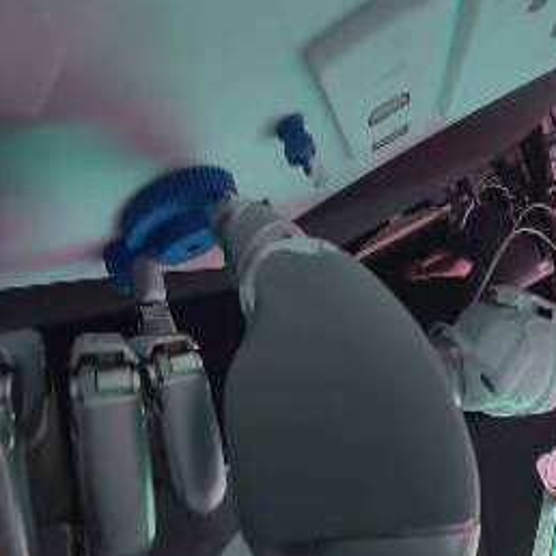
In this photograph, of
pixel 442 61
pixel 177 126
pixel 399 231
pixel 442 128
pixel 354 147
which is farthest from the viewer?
pixel 399 231

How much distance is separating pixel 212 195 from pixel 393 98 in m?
0.092

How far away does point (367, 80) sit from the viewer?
10.3 cm

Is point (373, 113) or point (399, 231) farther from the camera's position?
point (399, 231)

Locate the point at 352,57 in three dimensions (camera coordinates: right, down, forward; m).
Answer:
(0.027, -0.059, 0.087)

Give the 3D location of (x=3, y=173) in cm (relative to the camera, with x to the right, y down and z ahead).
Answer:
(-7.8, -2.7, 5.7)

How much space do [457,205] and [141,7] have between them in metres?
1.532

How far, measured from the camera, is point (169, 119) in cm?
8.5

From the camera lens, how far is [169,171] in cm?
11.0

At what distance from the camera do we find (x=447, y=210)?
1365 mm

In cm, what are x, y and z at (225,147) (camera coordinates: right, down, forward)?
(-2.1, -4.4, 11.7)

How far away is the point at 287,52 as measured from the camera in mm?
83

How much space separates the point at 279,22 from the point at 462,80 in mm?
121

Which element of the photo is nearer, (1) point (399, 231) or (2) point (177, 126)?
(2) point (177, 126)

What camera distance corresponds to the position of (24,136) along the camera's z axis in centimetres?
5.4

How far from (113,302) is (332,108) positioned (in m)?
0.236

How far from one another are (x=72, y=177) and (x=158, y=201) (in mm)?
37

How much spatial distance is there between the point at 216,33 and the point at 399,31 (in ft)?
0.202

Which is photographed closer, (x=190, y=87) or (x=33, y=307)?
(x=190, y=87)

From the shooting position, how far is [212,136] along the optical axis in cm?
10.5

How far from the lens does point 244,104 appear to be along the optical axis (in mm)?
97

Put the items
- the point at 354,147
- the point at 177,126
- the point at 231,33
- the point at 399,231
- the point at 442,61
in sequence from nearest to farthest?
the point at 231,33 → the point at 177,126 → the point at 442,61 → the point at 354,147 → the point at 399,231

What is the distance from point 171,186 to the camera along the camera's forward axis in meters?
0.112
